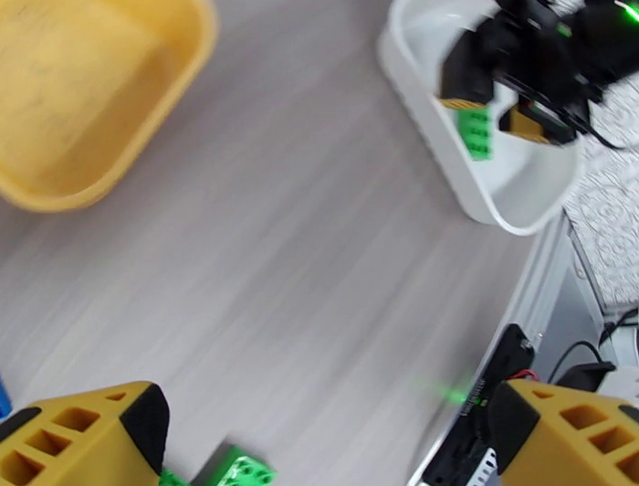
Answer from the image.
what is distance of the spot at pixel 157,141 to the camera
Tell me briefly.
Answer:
Roughly 23.1 cm from the viewpoint.
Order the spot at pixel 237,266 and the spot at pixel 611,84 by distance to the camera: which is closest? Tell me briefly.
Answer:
Closer: the spot at pixel 611,84
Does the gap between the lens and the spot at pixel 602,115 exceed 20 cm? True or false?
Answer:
True.
